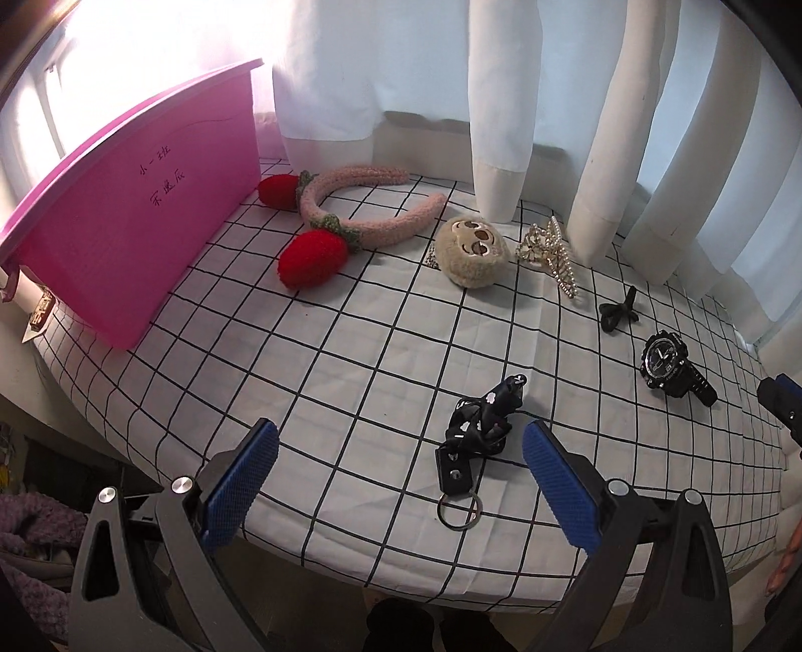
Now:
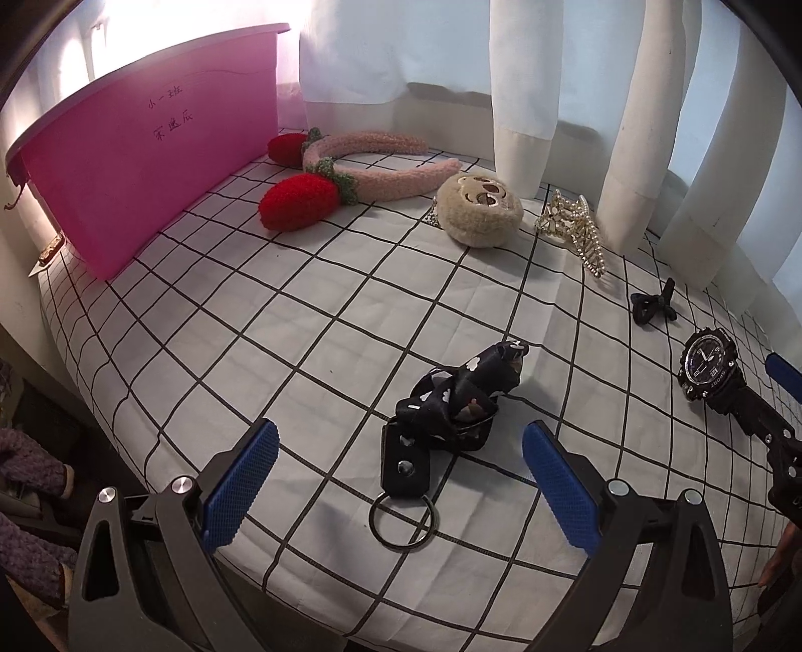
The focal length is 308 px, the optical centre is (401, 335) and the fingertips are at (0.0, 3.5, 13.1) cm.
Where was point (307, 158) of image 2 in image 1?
[306, 208]
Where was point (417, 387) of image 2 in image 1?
[453, 418]
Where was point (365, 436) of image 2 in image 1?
[422, 457]
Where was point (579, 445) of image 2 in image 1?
[566, 438]
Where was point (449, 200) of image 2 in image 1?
[448, 252]
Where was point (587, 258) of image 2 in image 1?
[562, 280]
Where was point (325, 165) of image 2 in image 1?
[331, 222]
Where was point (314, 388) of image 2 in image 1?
[375, 429]
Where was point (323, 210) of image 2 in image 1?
[337, 266]
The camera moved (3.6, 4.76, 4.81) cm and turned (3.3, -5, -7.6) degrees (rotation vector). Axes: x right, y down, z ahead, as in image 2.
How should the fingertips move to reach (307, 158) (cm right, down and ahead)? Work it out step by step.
In image 1: (306, 208)
Lens distortion: too large to triangulate
Depth ≈ 25.0 cm
Right of the camera ≈ -9.0 cm
Down from the camera ≈ -16.9 cm
From the fingertips = (right, down, depth) - fingertips = (-9.0, -16.9, 25.0) - (0.0, 3.5, 13.1) = (-9.0, -20.4, 11.9) cm
Between the fingers? no
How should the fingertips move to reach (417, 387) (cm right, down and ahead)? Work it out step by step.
In image 1: (453, 418)
Lens distortion: too large to triangulate
Depth ≈ 14.3 cm
Right of the camera = (x - centre x) × depth / focal length = (417 - 401) × 14.3 / 308 = 0.7 cm
Down from the camera = (y - centre y) × depth / focal length = (387 - 335) × 14.3 / 308 = 2.4 cm
From the fingertips = (right, down, depth) - fingertips = (0.7, 2.4, 14.3) - (0.0, 3.5, 13.1) = (0.7, -1.1, 1.2) cm
Between the fingers? maybe
